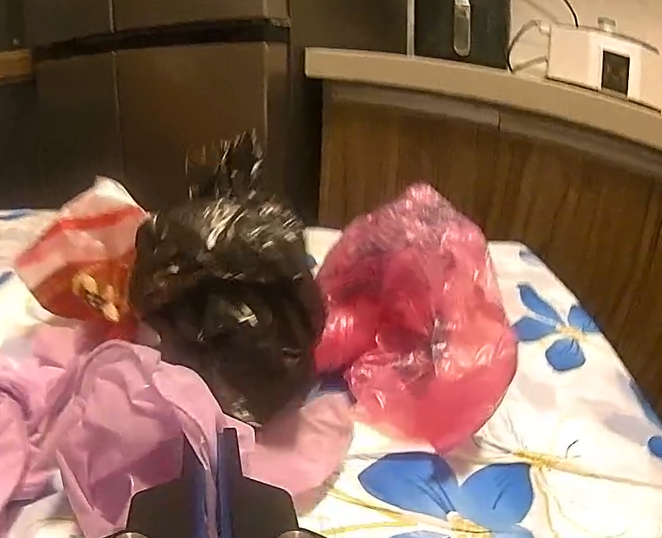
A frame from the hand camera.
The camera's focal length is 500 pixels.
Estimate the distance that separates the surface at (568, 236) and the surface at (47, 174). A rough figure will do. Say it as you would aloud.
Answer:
One hundred twenty centimetres
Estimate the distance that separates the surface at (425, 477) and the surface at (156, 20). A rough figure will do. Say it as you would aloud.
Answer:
Ninety centimetres
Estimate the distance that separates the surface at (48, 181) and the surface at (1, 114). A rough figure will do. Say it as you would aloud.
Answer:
Twenty-three centimetres
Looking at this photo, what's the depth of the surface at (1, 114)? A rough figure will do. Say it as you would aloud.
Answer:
One hundred four centimetres
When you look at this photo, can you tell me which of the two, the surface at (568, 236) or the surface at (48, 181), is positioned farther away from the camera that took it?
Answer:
The surface at (48, 181)
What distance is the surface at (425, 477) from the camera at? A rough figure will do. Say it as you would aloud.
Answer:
Eighteen centimetres
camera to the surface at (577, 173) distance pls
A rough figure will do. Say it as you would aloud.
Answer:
Seventy-two centimetres
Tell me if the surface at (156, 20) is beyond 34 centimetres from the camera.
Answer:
Yes
